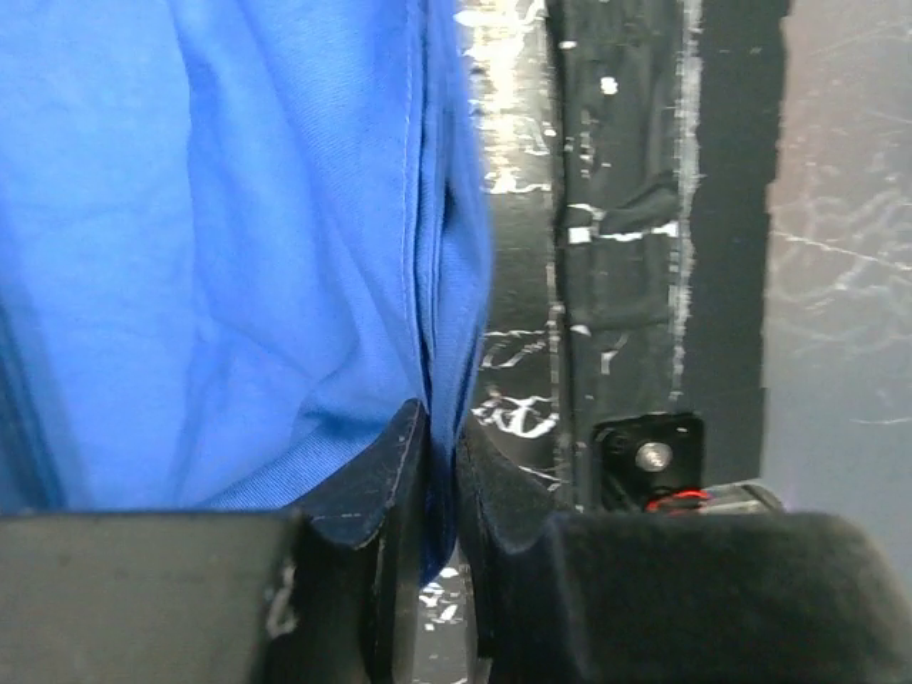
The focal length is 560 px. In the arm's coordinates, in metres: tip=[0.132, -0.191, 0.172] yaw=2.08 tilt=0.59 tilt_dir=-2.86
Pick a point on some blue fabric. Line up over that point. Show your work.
Blue fabric: pixel (245, 242)
Going straight down, the gripper lands at: (439, 416)
Offset right in the image ~ -0.074 m
Offset up in the image ~ 0.031 m
Image right, in the arm's axes = (cos(yaw), sin(yaw)) = (cos(2.08), sin(2.08)) = (-0.487, 0.873)
Image up, in the arm's axes = (-sin(yaw), cos(yaw)) = (-0.873, -0.487)
Move = offset right * image right + offset up * image up = -0.074 * (-0.487, 0.873) + 0.031 * (-0.873, -0.487) = (0.009, -0.080) m
New position = tip + move = (0.132, -0.191) + (0.009, -0.080) = (0.141, -0.271) m
Length of the move = sqrt(0.009**2 + (-0.080)**2) = 0.081 m
Lined up before moving (within 0.02 m)? 0.081 >= 0.02, so no
